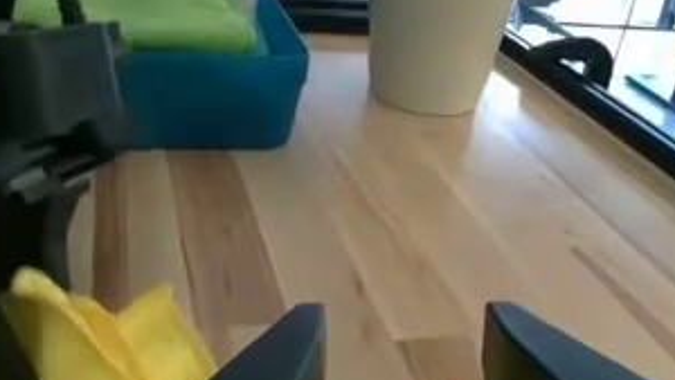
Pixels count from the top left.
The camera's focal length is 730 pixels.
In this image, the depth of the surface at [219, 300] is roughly 341 mm.
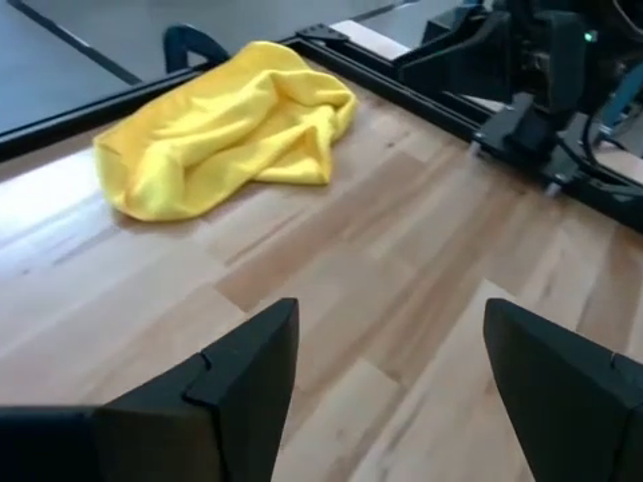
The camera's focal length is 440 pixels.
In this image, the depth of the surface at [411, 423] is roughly 301 mm.
